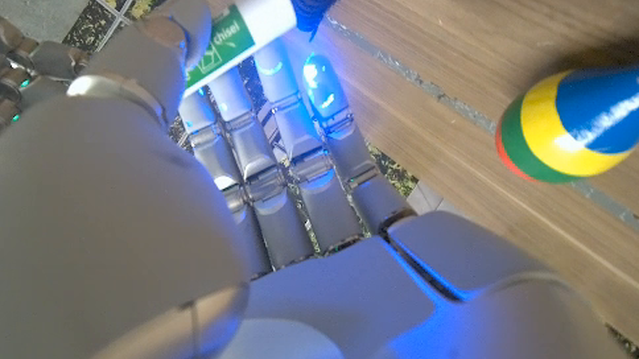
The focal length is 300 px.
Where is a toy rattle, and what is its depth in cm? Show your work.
Pixel: (578, 120)
Opposite edges: (601, 69), (627, 156)
Apparent span = √((627 - 601)² + (156 - 69)²) = 91 px
Real span ≈ 4.2 cm
Distance = focal length · real span / apparent span = 300 · 4.2 / 91 = 13.8 cm
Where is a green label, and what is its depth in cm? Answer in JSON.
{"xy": [242, 31], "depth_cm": 12.4}
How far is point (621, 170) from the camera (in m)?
0.20
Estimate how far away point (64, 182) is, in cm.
4.8
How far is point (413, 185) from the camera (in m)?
0.52
